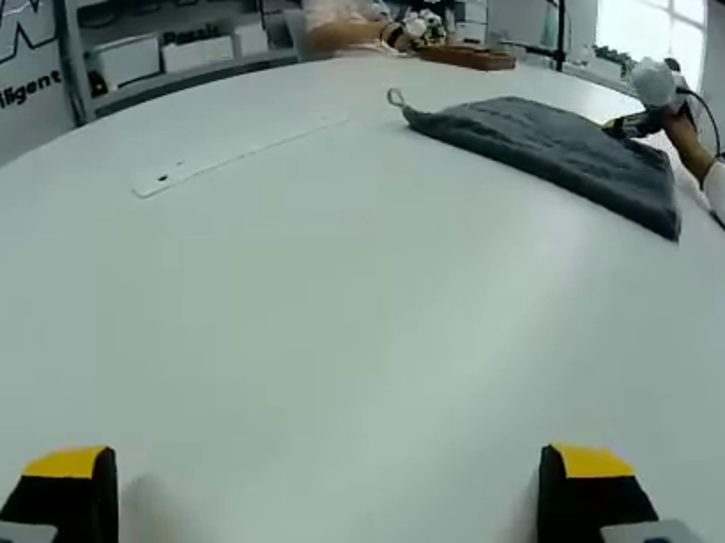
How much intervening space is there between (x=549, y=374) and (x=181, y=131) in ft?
1.749

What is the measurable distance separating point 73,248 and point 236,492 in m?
0.249

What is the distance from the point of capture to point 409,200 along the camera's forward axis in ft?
0.938

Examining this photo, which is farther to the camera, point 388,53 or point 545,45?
point 545,45

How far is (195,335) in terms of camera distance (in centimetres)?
17.4

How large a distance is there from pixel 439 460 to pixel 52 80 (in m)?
2.645

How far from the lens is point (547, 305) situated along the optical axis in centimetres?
19.5

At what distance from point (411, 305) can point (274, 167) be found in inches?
8.48

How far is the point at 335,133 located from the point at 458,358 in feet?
1.093

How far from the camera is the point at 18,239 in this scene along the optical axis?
25.5 centimetres

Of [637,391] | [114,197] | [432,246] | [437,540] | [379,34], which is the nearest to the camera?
[437,540]

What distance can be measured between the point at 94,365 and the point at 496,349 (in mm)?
204

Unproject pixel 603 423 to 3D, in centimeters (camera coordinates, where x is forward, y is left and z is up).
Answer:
(13.4, -11.2, -6.7)

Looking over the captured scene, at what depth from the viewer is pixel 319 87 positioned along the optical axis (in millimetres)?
670

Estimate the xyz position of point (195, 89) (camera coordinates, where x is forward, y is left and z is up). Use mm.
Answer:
(791, 407, 466)

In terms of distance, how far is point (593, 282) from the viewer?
21.3 centimetres

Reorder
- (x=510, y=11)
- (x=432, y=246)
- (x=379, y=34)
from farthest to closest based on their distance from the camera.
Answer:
(x=510, y=11) → (x=379, y=34) → (x=432, y=246)

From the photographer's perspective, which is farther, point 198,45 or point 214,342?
point 198,45

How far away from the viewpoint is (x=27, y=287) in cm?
19.9

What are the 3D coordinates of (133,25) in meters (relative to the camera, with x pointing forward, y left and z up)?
(1.717, 1.448, 1.663)

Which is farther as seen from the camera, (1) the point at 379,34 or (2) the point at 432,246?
(1) the point at 379,34

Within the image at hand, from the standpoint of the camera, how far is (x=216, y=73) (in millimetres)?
2258

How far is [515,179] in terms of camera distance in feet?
1.087
